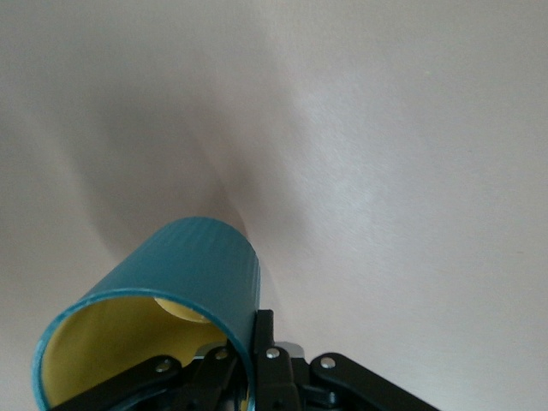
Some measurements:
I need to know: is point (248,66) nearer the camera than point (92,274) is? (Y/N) Y
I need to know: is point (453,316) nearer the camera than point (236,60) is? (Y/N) N
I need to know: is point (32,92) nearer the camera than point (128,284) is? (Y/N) N
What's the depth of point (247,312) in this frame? The camera is 136 mm from point (247,312).
